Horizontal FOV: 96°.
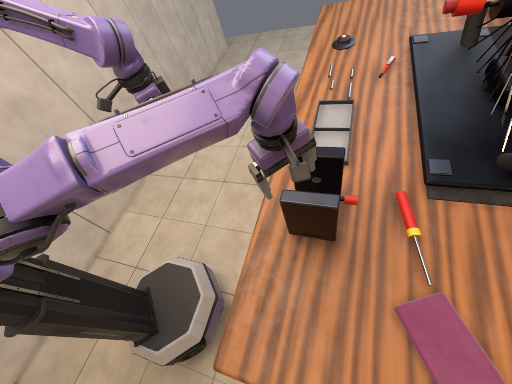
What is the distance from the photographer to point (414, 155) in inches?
30.66

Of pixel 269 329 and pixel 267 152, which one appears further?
pixel 269 329

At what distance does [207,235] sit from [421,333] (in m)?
1.35

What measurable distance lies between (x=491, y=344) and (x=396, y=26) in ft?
4.72

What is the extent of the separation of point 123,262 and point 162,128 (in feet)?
5.88

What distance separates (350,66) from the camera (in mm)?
1137

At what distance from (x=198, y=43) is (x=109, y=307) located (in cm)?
282.3

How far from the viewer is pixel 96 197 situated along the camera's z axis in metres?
0.26

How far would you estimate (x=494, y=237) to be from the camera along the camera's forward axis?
1.943 feet

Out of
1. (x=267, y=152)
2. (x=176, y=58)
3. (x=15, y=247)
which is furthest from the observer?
(x=176, y=58)

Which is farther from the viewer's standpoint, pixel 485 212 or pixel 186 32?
pixel 186 32

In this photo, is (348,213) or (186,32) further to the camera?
(186,32)

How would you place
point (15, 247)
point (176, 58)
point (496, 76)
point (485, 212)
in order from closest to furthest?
1. point (15, 247)
2. point (485, 212)
3. point (496, 76)
4. point (176, 58)

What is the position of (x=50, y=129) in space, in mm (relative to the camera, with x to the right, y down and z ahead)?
(-1279, -389, 1448)

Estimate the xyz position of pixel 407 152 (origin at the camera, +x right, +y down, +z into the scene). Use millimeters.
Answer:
(516, -134, 792)

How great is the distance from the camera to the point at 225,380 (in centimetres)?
116.8

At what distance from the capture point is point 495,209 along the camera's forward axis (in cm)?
62.8

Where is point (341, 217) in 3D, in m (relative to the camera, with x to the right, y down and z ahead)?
(0.264, 0.079, 0.719)

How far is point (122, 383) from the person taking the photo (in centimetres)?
126.9

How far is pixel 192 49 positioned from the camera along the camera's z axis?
2621 millimetres

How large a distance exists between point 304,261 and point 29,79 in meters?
1.79

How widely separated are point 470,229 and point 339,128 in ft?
1.68

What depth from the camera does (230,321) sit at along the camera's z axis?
0.63 m
